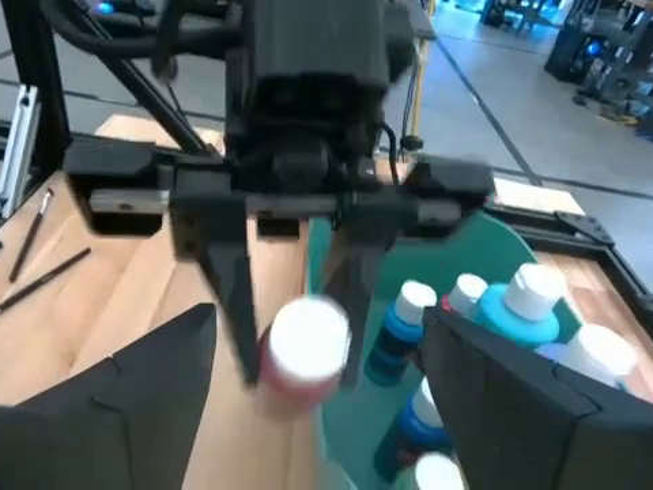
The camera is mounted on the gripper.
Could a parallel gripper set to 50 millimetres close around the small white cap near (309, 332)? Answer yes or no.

Yes.

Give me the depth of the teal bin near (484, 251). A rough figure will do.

About 41 centimetres.

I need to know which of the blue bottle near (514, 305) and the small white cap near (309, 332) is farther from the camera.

The blue bottle.

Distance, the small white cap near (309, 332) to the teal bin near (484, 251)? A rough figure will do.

About 32 centimetres.

